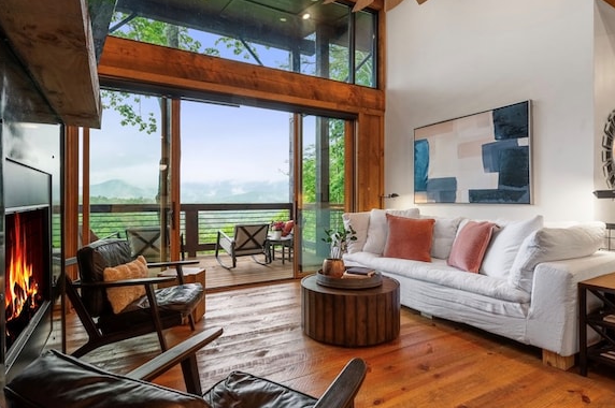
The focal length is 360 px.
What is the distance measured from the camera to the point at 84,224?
3527mm

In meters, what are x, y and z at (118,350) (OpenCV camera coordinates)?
(-1.35, 1.05, 2.55)

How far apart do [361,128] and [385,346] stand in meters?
3.41

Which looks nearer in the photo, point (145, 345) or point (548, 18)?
point (145, 345)

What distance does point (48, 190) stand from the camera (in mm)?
1791

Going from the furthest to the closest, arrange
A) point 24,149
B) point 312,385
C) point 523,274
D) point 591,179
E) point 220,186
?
1. point 220,186
2. point 591,179
3. point 523,274
4. point 312,385
5. point 24,149

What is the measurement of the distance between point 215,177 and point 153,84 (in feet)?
11.8

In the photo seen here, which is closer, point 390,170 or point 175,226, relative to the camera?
point 175,226

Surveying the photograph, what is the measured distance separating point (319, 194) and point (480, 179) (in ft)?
6.58

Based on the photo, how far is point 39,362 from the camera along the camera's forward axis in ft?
2.49

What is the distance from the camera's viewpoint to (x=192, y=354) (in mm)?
1246

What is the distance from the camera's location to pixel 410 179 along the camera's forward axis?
496cm

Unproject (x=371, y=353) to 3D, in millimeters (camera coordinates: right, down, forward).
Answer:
(435, 1022, 2435)

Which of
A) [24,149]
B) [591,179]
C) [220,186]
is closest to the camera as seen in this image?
[24,149]

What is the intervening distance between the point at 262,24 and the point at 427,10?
2142 mm

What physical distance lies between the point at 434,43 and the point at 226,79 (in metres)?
2.66

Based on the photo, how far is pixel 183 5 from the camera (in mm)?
4134

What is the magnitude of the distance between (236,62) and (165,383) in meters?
3.56

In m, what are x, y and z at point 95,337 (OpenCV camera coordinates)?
(-1.30, 0.82, 2.18)

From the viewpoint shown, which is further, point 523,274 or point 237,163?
point 237,163

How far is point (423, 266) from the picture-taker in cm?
321

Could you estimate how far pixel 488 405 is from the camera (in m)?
1.81

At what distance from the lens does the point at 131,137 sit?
3797 mm
